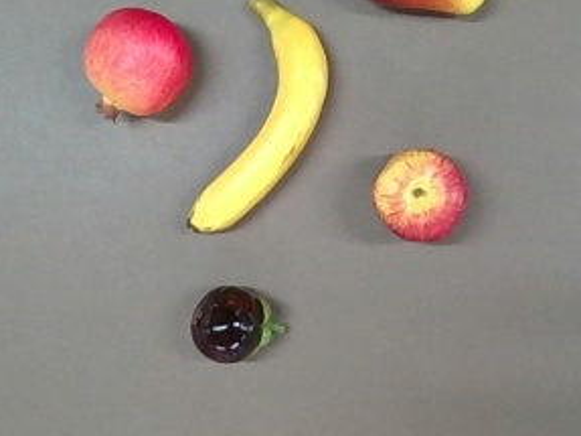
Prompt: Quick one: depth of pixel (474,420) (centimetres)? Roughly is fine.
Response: Approximately 64 cm

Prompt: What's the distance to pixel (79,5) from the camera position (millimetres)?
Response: Approximately 669 mm

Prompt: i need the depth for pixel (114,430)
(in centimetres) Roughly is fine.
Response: Approximately 68 cm

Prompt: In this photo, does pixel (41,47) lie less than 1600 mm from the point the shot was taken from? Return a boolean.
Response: True

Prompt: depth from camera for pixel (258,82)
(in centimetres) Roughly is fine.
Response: Approximately 66 cm

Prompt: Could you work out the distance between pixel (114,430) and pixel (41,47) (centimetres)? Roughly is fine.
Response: Approximately 33 cm

